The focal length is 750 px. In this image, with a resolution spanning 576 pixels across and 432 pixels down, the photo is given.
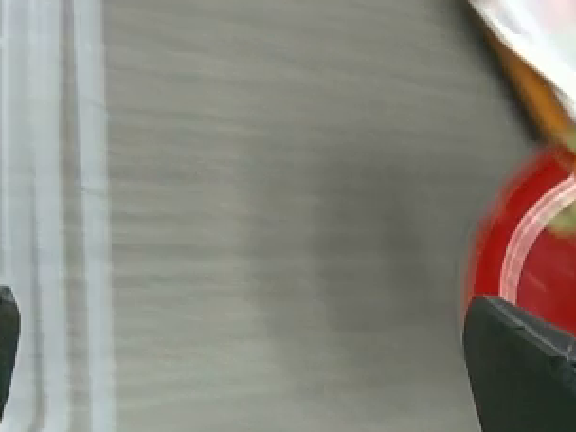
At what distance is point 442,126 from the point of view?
502mm

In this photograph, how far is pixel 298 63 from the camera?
17.70 inches

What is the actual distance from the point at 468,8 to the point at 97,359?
14.53 inches

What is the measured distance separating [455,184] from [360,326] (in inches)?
5.05

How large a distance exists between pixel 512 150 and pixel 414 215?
0.113 meters

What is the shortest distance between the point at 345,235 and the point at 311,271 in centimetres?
3.4

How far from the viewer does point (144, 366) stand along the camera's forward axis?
356 millimetres

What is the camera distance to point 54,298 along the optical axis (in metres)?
0.340

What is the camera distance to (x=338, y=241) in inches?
17.12

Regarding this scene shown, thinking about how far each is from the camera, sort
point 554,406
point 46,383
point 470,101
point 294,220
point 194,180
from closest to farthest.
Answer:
point 554,406 → point 46,383 → point 194,180 → point 294,220 → point 470,101

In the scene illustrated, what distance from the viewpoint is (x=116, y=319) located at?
0.353m

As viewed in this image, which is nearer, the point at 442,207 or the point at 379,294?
the point at 379,294

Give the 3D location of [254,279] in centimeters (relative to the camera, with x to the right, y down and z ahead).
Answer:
(-1.8, 3.4, 39.9)

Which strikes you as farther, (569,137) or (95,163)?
(95,163)

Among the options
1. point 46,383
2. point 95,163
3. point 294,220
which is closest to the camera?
point 46,383

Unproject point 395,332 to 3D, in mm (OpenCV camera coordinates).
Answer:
(63, 69, 441)

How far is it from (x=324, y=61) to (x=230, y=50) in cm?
6.6

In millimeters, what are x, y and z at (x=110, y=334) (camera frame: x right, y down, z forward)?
(-84, 56, 350)

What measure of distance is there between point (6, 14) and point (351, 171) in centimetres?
21.2

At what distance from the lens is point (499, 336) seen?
132 millimetres

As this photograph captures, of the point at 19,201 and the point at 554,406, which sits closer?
the point at 554,406

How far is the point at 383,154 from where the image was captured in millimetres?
468

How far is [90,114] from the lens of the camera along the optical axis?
371mm
